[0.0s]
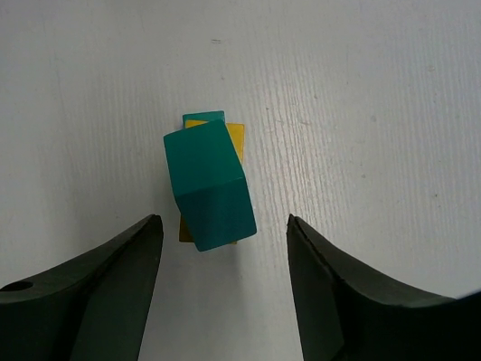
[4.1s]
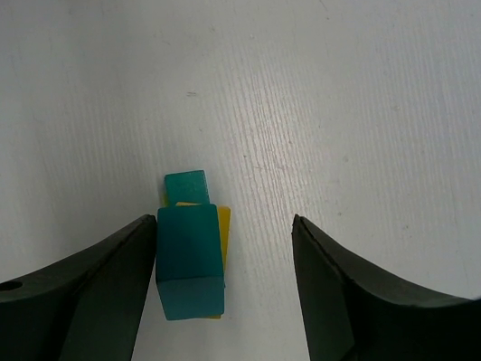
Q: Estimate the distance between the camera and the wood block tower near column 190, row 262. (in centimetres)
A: Close to 13.4cm.
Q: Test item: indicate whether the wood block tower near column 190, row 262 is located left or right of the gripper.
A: Left!
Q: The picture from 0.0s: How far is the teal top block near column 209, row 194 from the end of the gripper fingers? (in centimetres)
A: 3.1cm, roughly.
